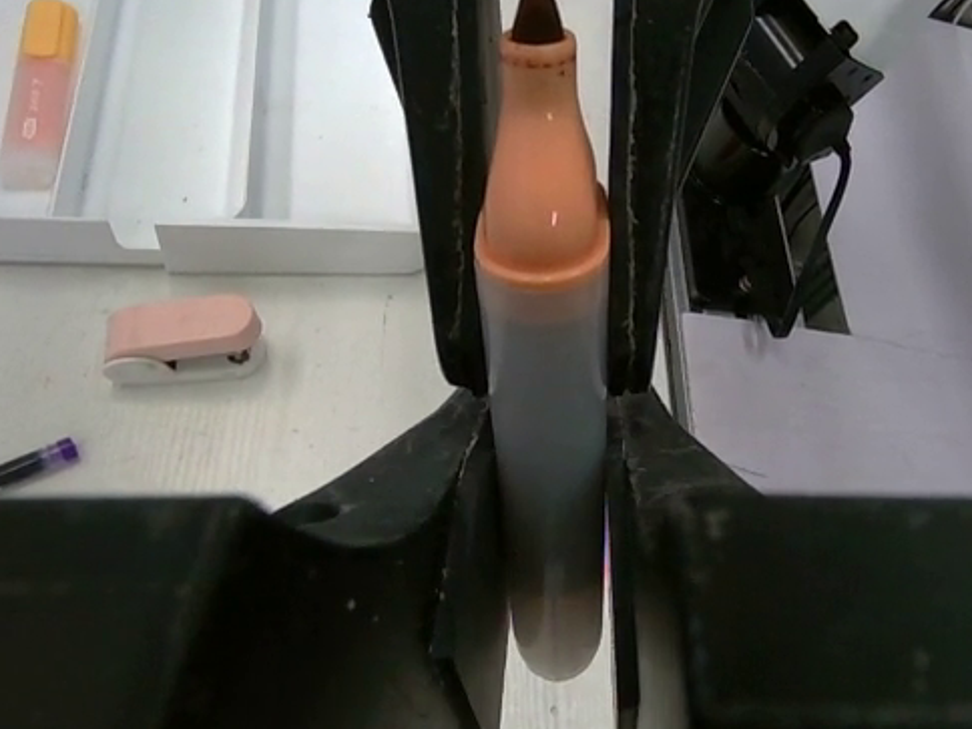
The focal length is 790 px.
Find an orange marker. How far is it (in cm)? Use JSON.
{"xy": [543, 223], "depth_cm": 7.7}
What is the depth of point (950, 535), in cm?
3.3
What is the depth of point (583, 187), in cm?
7.9
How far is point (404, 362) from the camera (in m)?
0.40
